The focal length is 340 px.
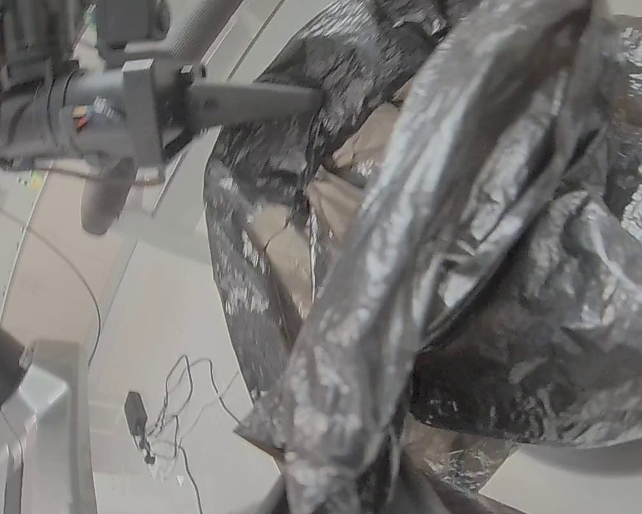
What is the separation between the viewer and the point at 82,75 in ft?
0.48

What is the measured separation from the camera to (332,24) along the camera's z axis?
152 millimetres

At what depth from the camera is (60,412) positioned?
23.1 cm

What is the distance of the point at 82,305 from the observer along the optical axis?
227.8cm

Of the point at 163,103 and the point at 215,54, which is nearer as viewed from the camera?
the point at 163,103

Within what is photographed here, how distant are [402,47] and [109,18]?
15.8cm

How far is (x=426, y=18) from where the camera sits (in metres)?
0.14

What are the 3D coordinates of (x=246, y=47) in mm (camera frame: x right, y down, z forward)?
(-69, -188, 267)

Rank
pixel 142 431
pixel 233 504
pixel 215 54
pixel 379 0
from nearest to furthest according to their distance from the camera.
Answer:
pixel 379 0, pixel 215 54, pixel 233 504, pixel 142 431

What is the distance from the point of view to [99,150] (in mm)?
166

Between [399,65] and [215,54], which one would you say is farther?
[215,54]

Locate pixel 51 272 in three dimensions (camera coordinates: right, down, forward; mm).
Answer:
(-1976, 130, 2083)

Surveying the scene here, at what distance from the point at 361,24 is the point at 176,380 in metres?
1.18

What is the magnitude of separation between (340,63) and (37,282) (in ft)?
9.27

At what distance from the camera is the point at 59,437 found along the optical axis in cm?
20.8

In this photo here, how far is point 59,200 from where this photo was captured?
6.522 ft

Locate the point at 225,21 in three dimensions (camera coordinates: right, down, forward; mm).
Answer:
(-77, -184, 225)

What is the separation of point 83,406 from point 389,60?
0.36 m

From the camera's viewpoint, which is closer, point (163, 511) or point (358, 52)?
point (358, 52)

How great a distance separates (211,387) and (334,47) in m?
0.92

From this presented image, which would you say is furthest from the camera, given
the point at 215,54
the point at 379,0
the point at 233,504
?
the point at 233,504

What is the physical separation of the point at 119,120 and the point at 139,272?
6.851 ft

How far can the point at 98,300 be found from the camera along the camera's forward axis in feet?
7.67
